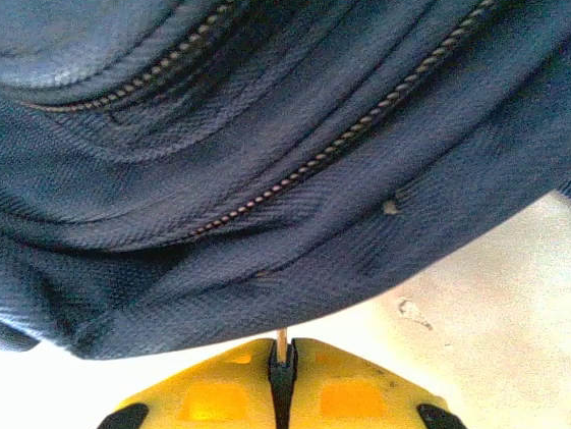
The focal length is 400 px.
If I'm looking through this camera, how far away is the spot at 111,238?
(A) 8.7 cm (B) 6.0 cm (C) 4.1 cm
(A)
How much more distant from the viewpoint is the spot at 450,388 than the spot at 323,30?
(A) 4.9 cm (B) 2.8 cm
(A)
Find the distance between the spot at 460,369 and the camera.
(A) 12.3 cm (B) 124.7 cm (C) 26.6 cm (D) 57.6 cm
(A)
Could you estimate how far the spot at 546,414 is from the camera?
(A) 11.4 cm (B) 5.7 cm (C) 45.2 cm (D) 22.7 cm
(A)
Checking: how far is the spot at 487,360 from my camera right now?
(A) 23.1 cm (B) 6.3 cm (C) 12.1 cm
(C)
